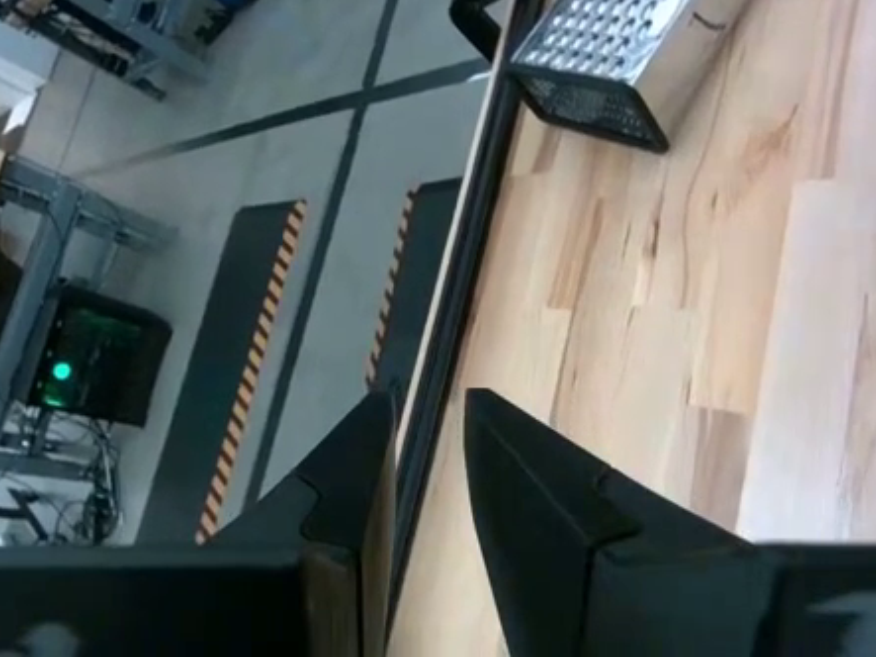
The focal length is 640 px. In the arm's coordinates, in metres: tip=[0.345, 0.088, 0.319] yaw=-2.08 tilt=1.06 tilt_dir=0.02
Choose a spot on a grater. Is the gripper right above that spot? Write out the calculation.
Grater: at (613, 56)
Going straight down, the gripper lands at: (835, 575)
Error right in the picture ≈ -0.015 m
Error up in the picture ≈ 0.323 m
Picture right, in the arm's axes = (cos(yaw), sin(yaw)) = (cos(-2.08), sin(-2.08)) = (-0.487, -0.873)
Picture up, in the arm's axes = (-sin(yaw), cos(yaw)) = (0.873, -0.487)
Move = error right × picture right + error up × picture up = -0.015 × (-0.487, -0.873) + 0.323 × (0.873, -0.487) = (0.289, -0.144) m
Target = tip + move = (0.345, 0.088) + (0.289, -0.144) = (0.634, -0.056) m
Length of the move = √(0.289² + (-0.144)²) = 0.323 m
Lined up (within 0.02 m)? 0.323 ≥ 0.02, so no
